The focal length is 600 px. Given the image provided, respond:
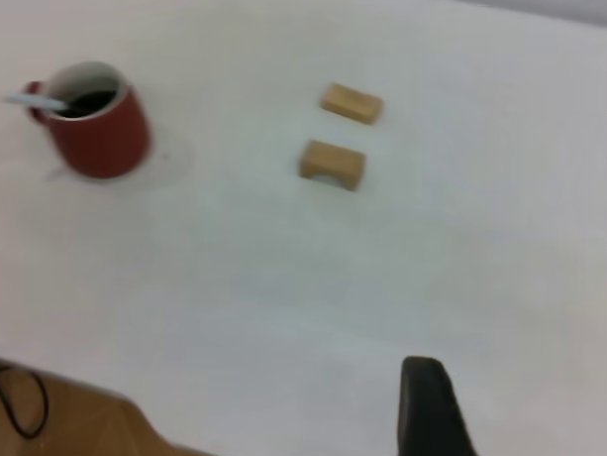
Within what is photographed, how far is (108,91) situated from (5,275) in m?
0.182

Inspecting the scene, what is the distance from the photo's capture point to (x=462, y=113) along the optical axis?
0.617 metres

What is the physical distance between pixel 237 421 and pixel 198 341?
0.235ft

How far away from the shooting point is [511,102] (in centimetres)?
62.7

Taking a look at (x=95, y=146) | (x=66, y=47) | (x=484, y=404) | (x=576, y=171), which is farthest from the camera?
(x=66, y=47)

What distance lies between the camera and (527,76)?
647 millimetres

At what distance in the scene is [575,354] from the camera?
0.482m

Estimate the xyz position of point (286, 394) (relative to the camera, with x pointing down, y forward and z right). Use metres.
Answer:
(0.127, 0.460, -0.013)

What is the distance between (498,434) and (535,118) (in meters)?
0.325

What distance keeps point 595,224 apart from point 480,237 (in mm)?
106

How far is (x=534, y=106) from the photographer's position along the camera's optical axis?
2.048 feet

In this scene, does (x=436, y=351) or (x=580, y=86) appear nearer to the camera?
(x=436, y=351)

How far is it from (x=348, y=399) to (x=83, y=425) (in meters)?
0.925

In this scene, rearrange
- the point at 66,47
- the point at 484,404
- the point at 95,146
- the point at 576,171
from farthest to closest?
the point at 66,47, the point at 576,171, the point at 95,146, the point at 484,404

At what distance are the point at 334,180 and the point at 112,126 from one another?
202 mm

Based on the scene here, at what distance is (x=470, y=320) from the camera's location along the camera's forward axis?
1.627ft

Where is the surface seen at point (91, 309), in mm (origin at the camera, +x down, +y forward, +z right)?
(67, 493, -173)

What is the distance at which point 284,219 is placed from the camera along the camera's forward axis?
21.45 inches

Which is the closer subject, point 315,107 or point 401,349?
point 401,349

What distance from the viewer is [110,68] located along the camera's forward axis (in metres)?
0.535

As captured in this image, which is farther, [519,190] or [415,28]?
[415,28]

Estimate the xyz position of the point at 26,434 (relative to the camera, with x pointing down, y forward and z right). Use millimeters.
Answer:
(410, 1197, -550)

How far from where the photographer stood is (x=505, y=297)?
508 mm
